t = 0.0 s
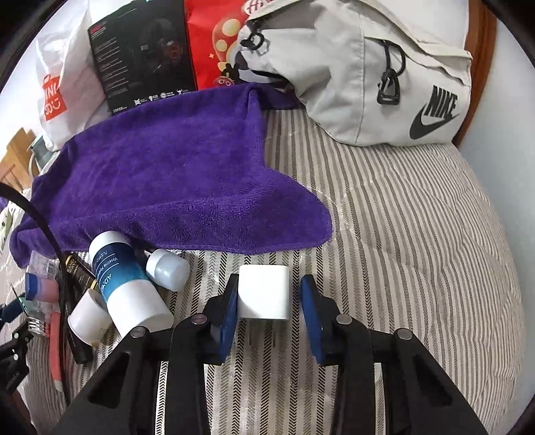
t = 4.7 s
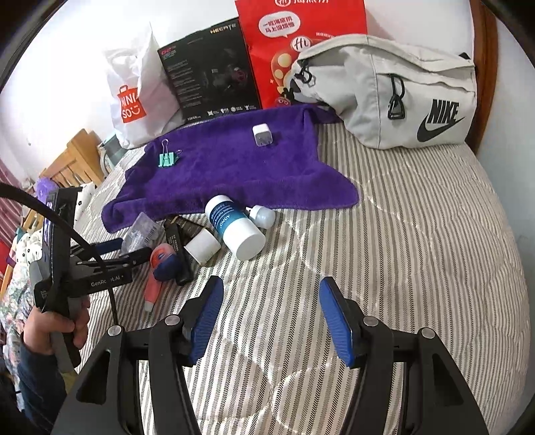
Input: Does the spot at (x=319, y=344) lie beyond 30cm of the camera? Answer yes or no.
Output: no
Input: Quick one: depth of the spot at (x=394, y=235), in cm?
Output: 19.6
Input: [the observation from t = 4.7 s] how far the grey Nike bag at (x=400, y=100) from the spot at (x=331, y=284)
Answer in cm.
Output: 26.3
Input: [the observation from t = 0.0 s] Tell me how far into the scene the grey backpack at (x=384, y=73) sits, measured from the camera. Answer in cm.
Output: 12.7
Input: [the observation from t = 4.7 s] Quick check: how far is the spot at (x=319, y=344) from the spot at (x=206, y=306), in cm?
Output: 11.5
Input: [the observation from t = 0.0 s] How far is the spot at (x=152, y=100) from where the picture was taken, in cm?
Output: 28.3
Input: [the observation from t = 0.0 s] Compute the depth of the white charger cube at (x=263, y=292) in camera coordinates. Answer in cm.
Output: 10.1
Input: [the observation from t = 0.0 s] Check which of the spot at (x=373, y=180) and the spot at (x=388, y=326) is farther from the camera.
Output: spot at (x=373, y=180)
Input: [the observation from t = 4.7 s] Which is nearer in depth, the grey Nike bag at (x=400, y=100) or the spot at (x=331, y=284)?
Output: spot at (x=331, y=284)
